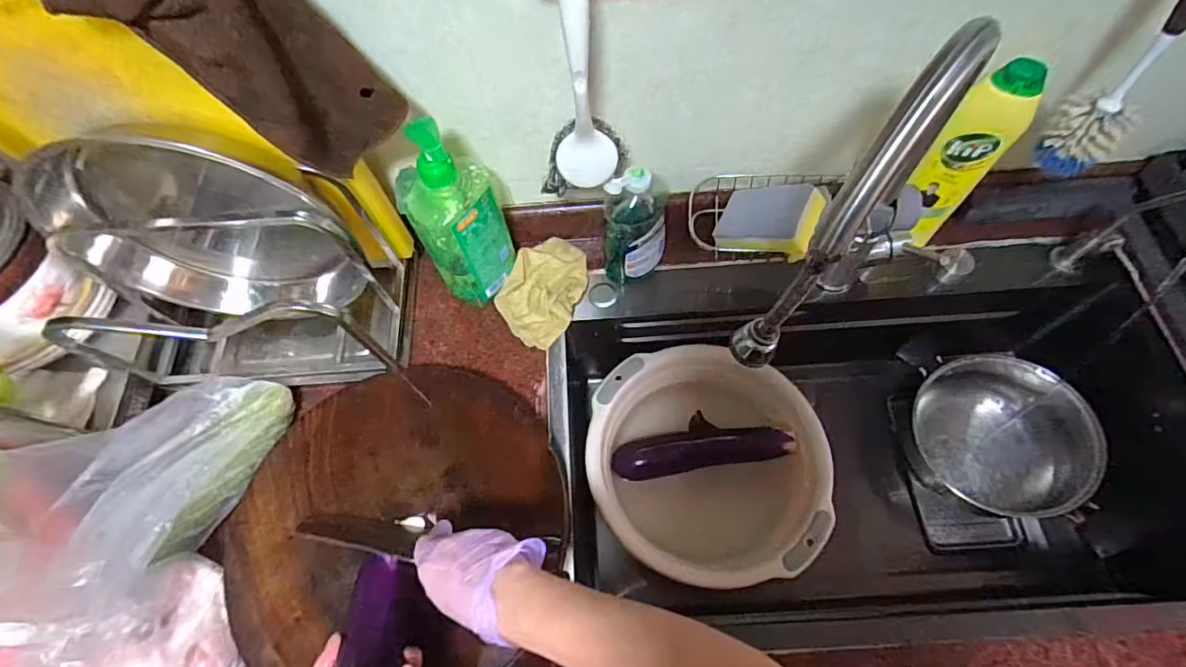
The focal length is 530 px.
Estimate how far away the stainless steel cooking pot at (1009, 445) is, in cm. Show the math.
Edges: (913, 437), (1106, 437)
Physical span ≈ 25.9 cm
Span in the image = 1106 - 913 = 193 px
Distance from the camera = focal length × physical span / span in the image = 530 × 25.9 / 193 = 71.1 cm
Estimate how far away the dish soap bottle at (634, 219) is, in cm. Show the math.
Edges: (634, 167), (636, 279)
Physical span ≈ 13.5 cm
Span in the image = √((636 - 634)² + (279 - 167)²) = 112 px
Distance from the camera = focal length × physical span / span in the image = 530 × 13.5 / 112 = 63.9 cm
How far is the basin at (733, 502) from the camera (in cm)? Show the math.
Edges: (585, 466), (833, 466)
Physical span ≈ 33.8 cm
Span in the image = 833 - 585 = 248 px
Distance from the camera = focal length × physical span / span in the image = 530 × 33.8 / 248 = 72.2 cm
